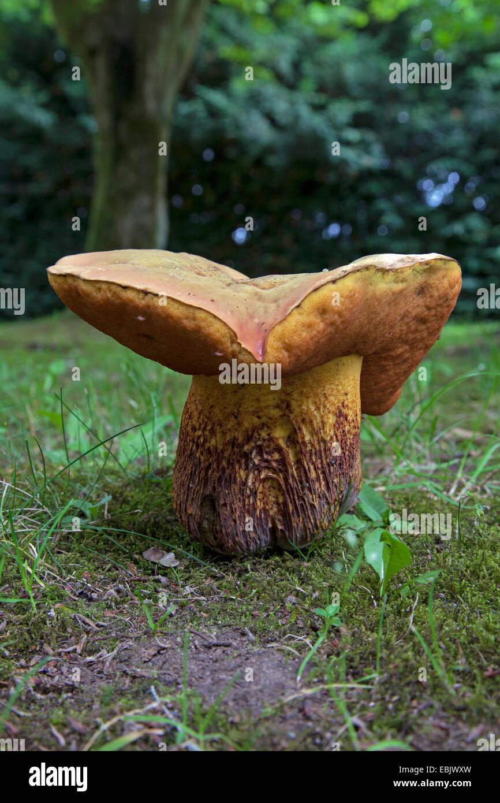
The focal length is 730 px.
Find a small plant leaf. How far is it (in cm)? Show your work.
Location: (386, 555)
Endpoints: (379, 527), (384, 593)
Apparent size = sqrt((384 - 379)**2 + (593 - 527)**2) = 66 px
Physical size ~ 2.3 cm
Distance from the camera = focal length * physical size / apparent size = 730 * 2.3 / 66 = 25.4 cm
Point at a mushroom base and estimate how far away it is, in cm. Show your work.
Location: (268, 457)
Endpoints: (181, 523), (358, 392)
Apparent size = sqrt((358 - 181)**2 + (523 - 392)**2) = 220 px
Physical size ~ 8.7 cm
Distance from the camera = focal length * physical size / apparent size = 730 * 8.7 / 220 = 28.9 cm
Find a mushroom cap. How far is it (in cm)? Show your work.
Location: (265, 311)
Endpoints: (53, 288), (442, 323)
Apparent size = sqrt((442 - 53)**2 + (323 - 288)**2) = 391 px
Physical size ~ 13.7 cm
Distance from the camera = focal length * physical size / apparent size = 730 * 13.7 / 391 = 25.6 cm
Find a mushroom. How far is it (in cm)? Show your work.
Location: (267, 375)
Endpoints: (55, 288), (395, 401)
Apparent size = sqrt((395 - 55)**2 + (401 - 288)**2) = 358 px
Physical size ~ 13.8 cm
Distance from the camera = focal length * physical size / apparent size = 730 * 13.8 / 358 = 28.1 cm
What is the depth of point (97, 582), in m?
0.283
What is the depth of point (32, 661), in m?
0.242
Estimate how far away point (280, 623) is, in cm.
25.7
